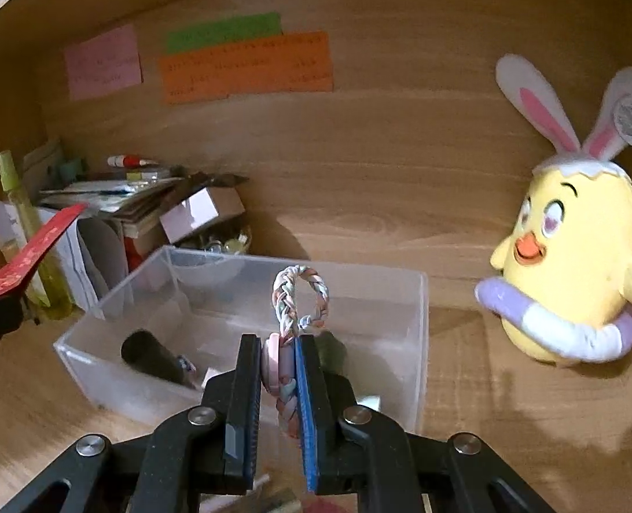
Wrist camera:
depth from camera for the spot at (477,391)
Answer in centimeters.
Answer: The z-distance from the camera to the spot at (477,391) is 26.0 cm.
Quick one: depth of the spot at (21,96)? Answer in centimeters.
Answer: In camera coordinates, the spot at (21,96) has a depth of 37.2 cm.
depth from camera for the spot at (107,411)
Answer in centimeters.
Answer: The camera sees the spot at (107,411) at a depth of 24.7 cm.
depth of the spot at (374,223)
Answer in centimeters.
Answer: Looking through the camera, the spot at (374,223) is about 39.7 cm away.
